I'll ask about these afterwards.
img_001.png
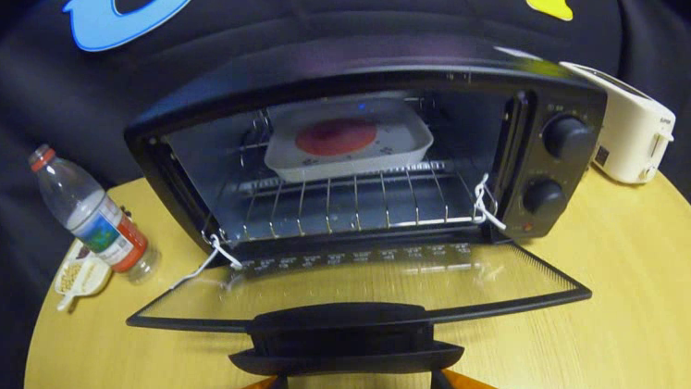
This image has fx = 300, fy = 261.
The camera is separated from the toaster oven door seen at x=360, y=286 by 23.5 cm.
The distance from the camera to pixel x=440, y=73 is 14.4 cm.
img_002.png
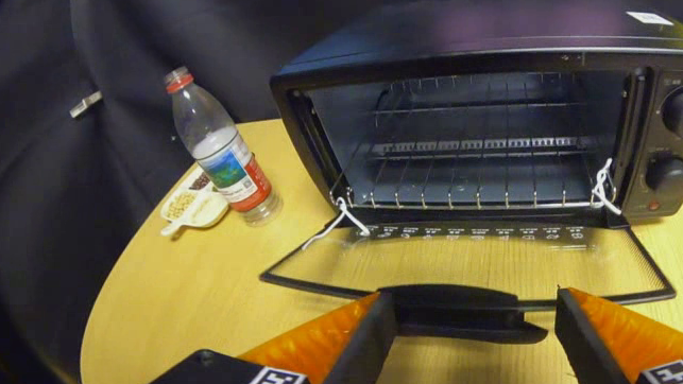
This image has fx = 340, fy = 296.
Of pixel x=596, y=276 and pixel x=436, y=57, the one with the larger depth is pixel x=596, y=276.
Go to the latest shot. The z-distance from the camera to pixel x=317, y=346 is 11.6 cm.
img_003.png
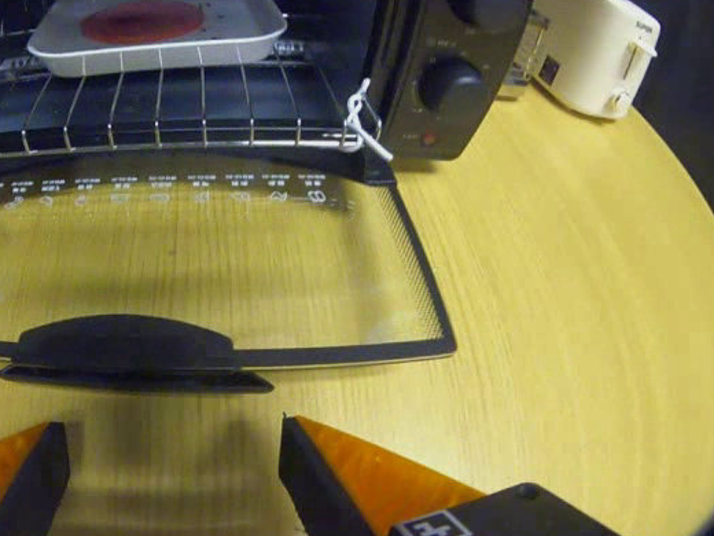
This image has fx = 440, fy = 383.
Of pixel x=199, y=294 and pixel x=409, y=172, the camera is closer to pixel x=199, y=294.
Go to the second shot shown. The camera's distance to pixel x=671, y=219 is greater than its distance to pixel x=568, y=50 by 6.5 cm.
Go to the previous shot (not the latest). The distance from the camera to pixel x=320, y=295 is 31.7 cm.
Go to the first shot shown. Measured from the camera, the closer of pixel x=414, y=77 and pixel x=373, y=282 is pixel x=414, y=77.
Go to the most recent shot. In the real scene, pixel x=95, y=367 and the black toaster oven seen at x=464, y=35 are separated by 24.6 cm, point to point.
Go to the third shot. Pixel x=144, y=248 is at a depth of 20.5 cm.
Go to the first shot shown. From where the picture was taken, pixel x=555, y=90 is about 14.0 cm away.
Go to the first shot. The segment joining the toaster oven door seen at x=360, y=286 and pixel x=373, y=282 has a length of 1.1 cm.
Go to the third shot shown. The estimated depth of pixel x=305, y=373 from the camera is 20.6 cm.
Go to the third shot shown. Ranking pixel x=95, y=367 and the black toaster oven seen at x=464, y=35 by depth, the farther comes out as the black toaster oven seen at x=464, y=35.
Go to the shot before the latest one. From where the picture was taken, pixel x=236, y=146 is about 36.7 cm away.
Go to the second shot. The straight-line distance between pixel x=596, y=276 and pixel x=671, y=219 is 10.9 cm.
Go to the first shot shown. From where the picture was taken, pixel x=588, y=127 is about 14.6 cm away.
